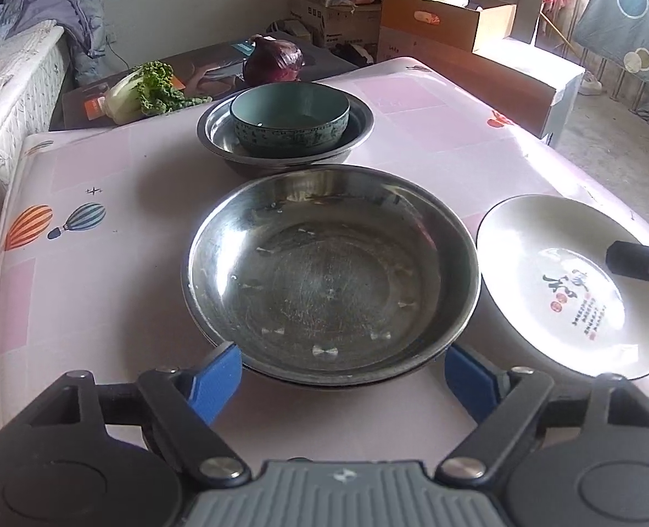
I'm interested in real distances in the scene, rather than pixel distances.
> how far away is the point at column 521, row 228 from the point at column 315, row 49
~659 mm
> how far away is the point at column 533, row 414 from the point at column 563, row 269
~288 mm
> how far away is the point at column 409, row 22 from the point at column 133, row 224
~974 mm
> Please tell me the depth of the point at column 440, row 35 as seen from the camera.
~934 mm
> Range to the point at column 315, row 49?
~786 mm
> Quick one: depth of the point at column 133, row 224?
~336 mm
